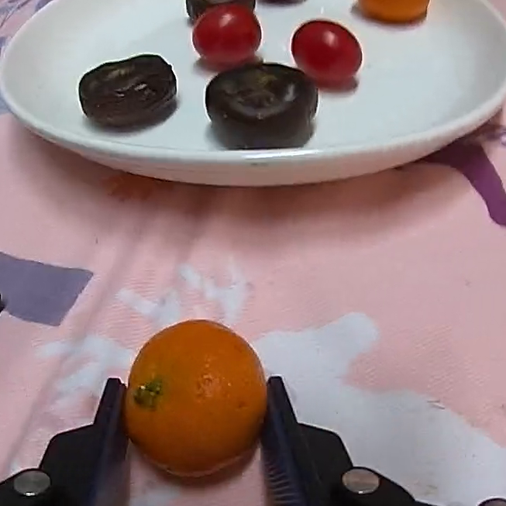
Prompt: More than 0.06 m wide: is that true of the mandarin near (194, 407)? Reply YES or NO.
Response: NO.

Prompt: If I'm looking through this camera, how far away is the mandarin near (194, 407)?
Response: 0.103 m.

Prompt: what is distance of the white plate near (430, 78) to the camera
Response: 0.196 m.

